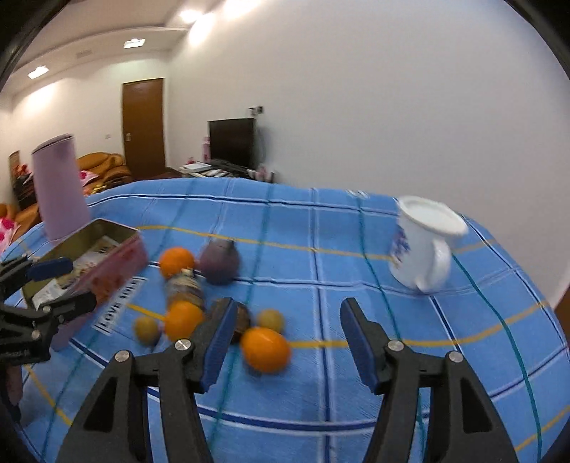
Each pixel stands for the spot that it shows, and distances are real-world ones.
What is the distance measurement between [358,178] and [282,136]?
70.5 centimetres

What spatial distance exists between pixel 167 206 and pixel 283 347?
1.096ft

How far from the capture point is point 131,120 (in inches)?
109.15

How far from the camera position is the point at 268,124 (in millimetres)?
1596

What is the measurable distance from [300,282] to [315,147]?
4.417 feet

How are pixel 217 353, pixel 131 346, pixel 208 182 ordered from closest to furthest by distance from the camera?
1. pixel 217 353
2. pixel 131 346
3. pixel 208 182

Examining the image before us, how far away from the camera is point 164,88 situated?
2.89m

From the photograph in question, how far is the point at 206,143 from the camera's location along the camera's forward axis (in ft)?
7.23

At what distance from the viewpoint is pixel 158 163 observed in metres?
3.58

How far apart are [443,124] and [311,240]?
1042mm

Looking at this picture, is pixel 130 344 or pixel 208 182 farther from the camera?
pixel 208 182

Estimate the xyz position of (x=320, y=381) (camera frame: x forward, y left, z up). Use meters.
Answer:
(0.146, -0.026, -0.107)

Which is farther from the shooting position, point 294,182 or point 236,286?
point 294,182

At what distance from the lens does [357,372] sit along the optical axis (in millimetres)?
150

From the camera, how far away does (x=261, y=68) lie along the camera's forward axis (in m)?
1.40

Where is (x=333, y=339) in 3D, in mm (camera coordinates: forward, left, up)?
(181, -41, -85)

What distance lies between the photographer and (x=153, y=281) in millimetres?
234
